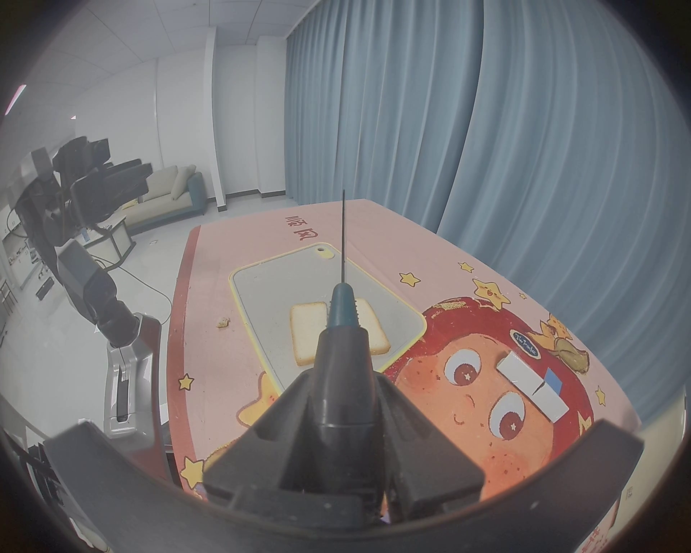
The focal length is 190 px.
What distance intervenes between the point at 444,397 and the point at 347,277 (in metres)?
0.210

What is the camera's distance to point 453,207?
81.1cm

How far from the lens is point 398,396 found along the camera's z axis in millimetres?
64

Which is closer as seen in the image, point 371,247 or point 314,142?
point 371,247

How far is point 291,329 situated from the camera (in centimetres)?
20.2

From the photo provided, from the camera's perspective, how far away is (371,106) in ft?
3.432

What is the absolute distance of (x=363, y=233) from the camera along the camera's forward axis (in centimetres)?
42.4

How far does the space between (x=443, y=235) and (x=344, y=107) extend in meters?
1.393

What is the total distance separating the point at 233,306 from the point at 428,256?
1.198ft

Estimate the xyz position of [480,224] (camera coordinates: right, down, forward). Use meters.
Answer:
(0.635, -0.243, 0.742)

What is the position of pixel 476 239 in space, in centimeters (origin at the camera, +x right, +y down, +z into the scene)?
(63.0, -17.6, 77.5)

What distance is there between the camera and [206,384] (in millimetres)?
148

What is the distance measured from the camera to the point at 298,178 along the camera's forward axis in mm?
2531

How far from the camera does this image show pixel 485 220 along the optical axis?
71.2 cm

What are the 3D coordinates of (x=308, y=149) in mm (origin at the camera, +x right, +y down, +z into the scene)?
(-447, -1559, 2002)

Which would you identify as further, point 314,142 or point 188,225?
point 188,225

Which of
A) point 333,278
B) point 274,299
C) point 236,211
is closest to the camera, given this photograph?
point 274,299

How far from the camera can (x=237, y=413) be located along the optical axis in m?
0.133

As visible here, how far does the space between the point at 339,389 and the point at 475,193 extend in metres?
1.000

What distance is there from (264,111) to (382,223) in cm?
337.6

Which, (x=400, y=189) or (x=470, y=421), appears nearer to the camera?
(x=470, y=421)

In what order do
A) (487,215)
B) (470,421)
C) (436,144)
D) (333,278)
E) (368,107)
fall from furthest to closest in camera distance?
(368,107) → (436,144) → (487,215) → (333,278) → (470,421)

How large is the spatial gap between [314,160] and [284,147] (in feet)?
4.171
